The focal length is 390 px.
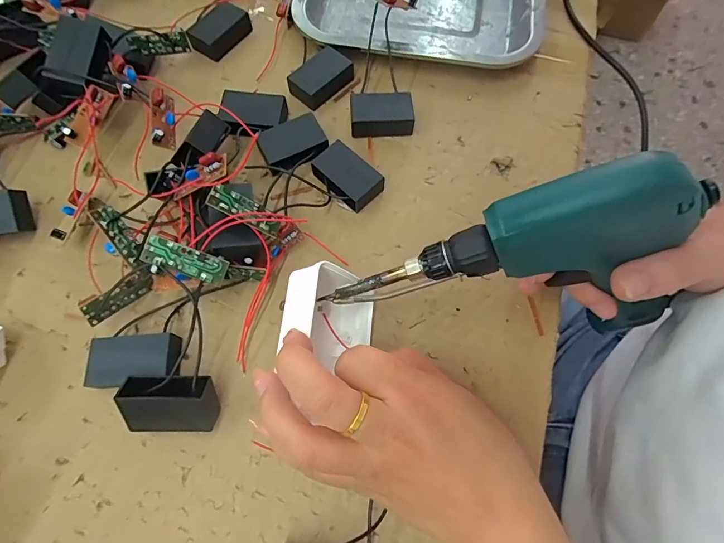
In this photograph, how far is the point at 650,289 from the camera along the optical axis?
0.189m

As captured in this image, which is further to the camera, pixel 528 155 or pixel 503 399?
pixel 528 155

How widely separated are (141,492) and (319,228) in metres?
0.191

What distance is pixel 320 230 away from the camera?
11.02 inches

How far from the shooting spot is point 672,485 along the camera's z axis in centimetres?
18.6

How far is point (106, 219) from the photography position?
229 mm

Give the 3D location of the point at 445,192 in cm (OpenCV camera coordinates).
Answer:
(6.2, -5.9, 29.2)

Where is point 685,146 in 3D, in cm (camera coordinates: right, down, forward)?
(109.9, -42.6, 133.4)

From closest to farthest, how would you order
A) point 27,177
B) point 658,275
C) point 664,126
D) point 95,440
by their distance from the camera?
point 658,275, point 95,440, point 27,177, point 664,126

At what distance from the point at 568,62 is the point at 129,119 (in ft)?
1.215

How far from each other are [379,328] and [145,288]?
0.156m

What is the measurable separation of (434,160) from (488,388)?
171mm

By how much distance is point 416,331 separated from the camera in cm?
25.6

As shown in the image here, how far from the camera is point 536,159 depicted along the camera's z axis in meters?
0.304

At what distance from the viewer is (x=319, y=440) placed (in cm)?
16.8

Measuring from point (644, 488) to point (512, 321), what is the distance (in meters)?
0.107

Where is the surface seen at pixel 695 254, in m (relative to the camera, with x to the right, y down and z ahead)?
(0.159, -0.008, 0.187)

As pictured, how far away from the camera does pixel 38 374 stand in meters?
0.245

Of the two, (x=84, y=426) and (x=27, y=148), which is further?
(x=27, y=148)

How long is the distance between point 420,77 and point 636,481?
1.043 feet

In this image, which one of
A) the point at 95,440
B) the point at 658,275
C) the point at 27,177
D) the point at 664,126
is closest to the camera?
the point at 658,275

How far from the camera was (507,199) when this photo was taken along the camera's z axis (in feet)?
0.600

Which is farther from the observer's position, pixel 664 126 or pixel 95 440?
pixel 664 126
